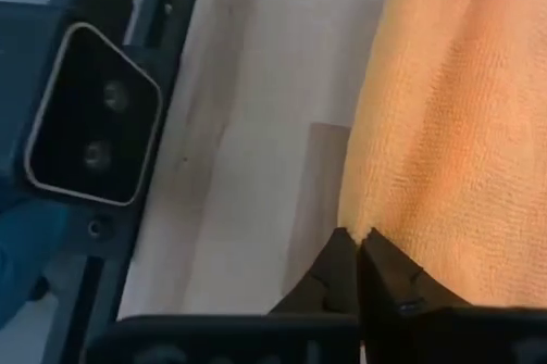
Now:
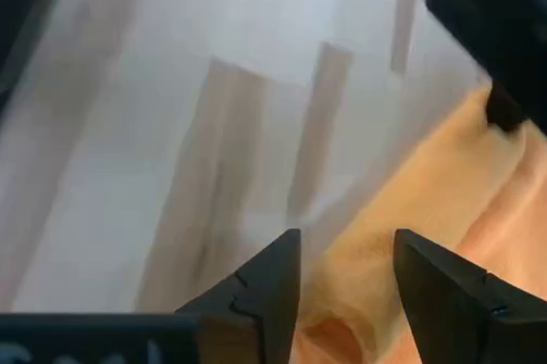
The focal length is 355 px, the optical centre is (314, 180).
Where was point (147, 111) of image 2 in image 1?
[267, 174]
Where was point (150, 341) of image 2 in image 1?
on the gripper
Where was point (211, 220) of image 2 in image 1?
hidden
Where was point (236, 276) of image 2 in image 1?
on the gripper
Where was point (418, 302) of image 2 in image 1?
on the gripper
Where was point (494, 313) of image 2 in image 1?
on the gripper
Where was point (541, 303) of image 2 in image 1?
on the gripper
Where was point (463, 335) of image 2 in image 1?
on the gripper
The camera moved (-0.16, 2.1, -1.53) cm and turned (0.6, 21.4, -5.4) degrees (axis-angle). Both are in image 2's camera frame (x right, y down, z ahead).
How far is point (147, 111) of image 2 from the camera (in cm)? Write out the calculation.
Same point in image 1: (267, 174)
Lens distortion: small
Corrected for the turn = (267, 174) rotated by (-0.6, -21.4, 5.4) degrees = (119, 165)
Shift in y = 165 - 111 = 54 px
Pixels from centre = 165 - 180 = -15 px
Depth = (focal length * move down - pixels from centre * move ahead) / shift = (355 * 2.1 - (-15) * (-1.53)) / 54 = (745.5 - 22.95) / 54 = 722.55 / 54 = 13.4 cm
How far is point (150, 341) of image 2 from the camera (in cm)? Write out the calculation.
Same point in image 1: it moves with the camera, so can't triangulate
Depth: about 3.5 cm
